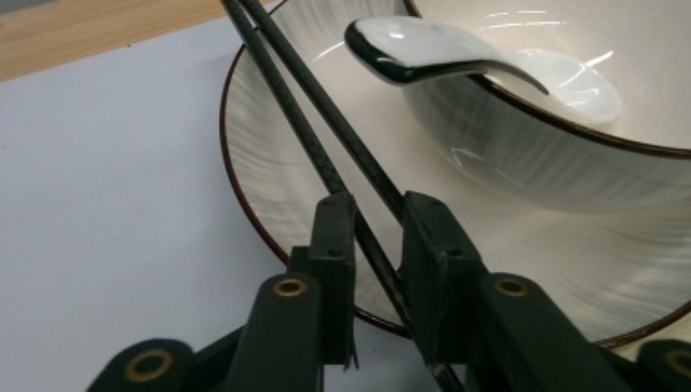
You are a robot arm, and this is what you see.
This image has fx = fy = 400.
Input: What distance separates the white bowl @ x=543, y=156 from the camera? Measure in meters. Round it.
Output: 0.09 meters.
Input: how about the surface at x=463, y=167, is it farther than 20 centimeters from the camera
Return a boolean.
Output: False
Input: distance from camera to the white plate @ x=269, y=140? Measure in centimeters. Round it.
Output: I'd estimate 15 centimeters.
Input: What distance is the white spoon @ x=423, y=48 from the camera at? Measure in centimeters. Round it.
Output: Close to 7 centimeters.
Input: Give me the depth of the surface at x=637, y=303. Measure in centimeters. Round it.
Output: The surface at x=637, y=303 sits about 11 centimeters away.
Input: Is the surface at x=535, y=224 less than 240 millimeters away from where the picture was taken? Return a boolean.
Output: True
